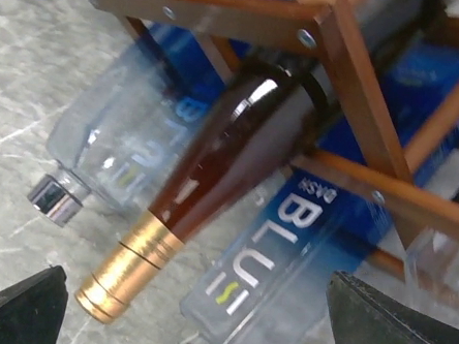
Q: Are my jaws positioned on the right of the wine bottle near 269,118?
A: no
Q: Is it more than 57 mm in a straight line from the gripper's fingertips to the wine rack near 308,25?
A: yes
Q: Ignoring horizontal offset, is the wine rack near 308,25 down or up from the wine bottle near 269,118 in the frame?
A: up
